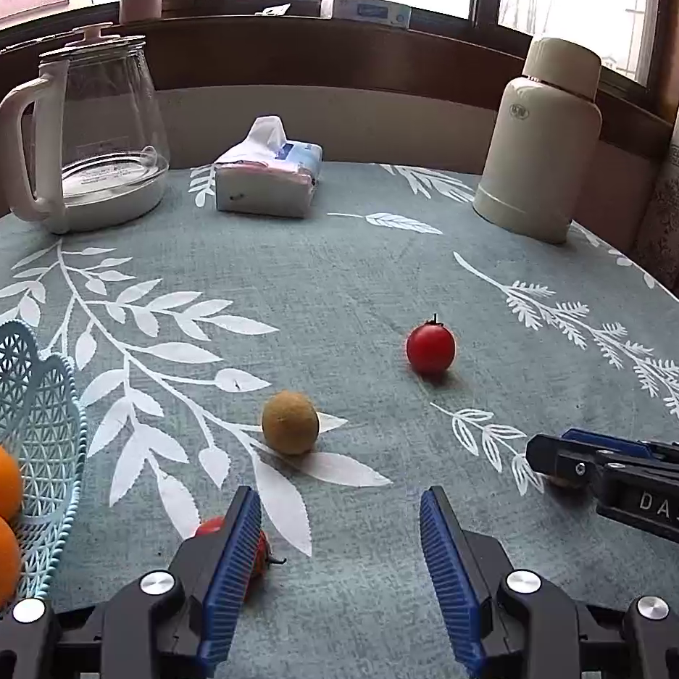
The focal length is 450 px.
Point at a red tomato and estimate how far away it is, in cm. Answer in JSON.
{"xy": [432, 342], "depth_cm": 25.0}
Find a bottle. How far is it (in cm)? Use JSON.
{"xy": [548, 123], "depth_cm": 37.7}
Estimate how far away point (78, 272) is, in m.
0.296
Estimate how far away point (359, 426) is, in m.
0.224
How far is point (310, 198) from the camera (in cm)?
40.9
